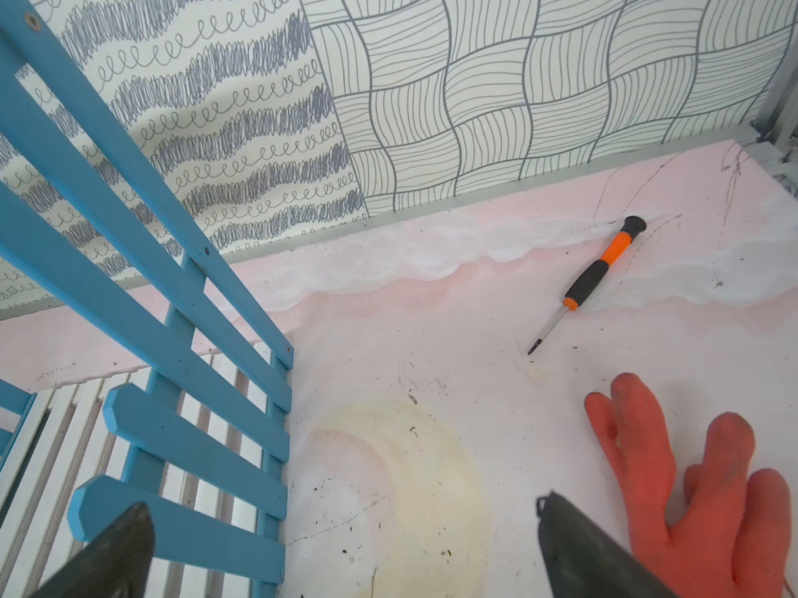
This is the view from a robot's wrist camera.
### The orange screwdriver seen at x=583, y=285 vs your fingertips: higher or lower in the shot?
higher

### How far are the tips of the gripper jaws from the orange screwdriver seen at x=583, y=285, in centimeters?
28.4 cm

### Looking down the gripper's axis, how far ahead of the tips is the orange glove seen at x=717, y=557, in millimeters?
53 mm

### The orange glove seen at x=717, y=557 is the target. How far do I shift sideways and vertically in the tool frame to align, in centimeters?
right by 17.4 cm / down by 9.5 cm

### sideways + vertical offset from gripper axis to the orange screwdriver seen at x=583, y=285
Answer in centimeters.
right by 18.4 cm / down by 4.0 cm

